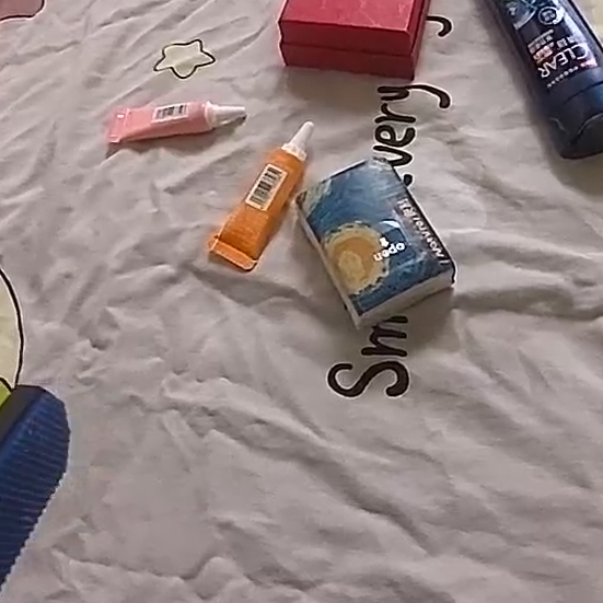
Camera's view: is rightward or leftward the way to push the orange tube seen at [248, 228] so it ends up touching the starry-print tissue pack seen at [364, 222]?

rightward

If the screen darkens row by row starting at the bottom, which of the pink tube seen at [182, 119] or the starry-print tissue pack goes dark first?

the starry-print tissue pack

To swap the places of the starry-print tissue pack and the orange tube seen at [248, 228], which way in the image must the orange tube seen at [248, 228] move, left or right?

right

